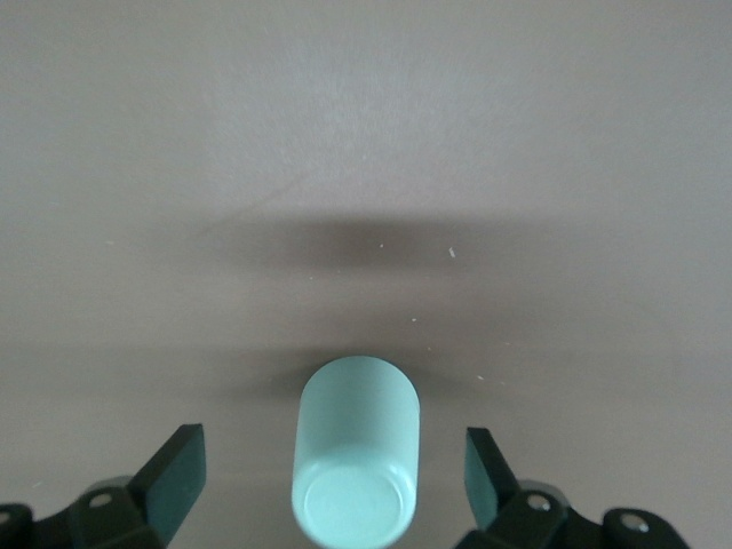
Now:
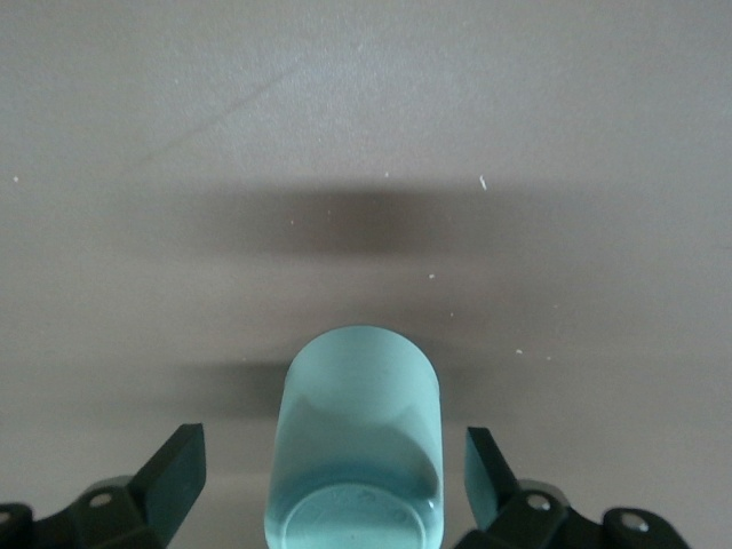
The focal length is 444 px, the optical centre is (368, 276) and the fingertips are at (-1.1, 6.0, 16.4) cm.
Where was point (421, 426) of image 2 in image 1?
[403, 431]
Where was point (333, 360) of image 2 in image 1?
[339, 382]
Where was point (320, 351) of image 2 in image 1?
[329, 375]
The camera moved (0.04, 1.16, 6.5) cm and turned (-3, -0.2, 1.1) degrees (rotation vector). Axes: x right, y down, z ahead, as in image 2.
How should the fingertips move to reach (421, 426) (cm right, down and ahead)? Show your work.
In image 1: (403, 431)
Lens distortion: small
Corrected for the turn = (403, 431) rotated by (3, 0.2, -1.1) degrees = (407, 405)
Parallax in y = 405 - 426 = -21 px
Pixels from centre = 405 - 276 = 129 px
Depth = (focal length × move down - pixels from centre × move ahead) / parallax = (444 × 1.16 - 129 × 6.5) / (-21) = (515.04 - 838.5) / (-21) = -323.46 / (-21) = 15.4 cm
Right of the camera = (x - centre x) × depth / focal length = (421 - 368) × 15.4 / 444 = 1.8 cm
Down from the camera = (y - centre y) × depth / focal length = (426 - 276) × 15.4 / 444 = 5.2 cm
From the fingertips = (right, down, depth) - fingertips = (1.8, 5.2, 15.4) - (-1.1, 6.0, 16.4) = (2.9, -0.8, -1.0) cm
Would the fingertips close on that exact spot? maybe
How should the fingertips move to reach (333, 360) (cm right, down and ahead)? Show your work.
In image 1: (339, 382)
Lens distortion: small
Corrected for the turn = (339, 382) rotated by (3, 0.2, -1.1) degrees = (343, 358)
Parallax in x = 343 - 333 = 10 px
Pixels from centre = 343 - 368 = -25 px
Depth = (focal length × move right - pixels from centre × move ahead) / parallax = (444 × 0.04 - (-25) × 6.5) / 10 = (17.76 - (-162.5)) / 10 = 180.26 / 10 = 18.0 cm
Right of the camera = (x - centre x) × depth / focal length = (333 - 368) × 18.0 / 444 = -1.4 cm
Down from the camera = (y - centre y) × depth / focal length = (360 - 276) × 18.0 / 444 = 3.4 cm
From the fingertips = (right, down, depth) - fingertips = (-1.4, 3.4, 18.0) - (-1.1, 6.0, 16.4) = (-0.3, -2.6, 1.6) cm
Would the fingertips close on that exact spot? no
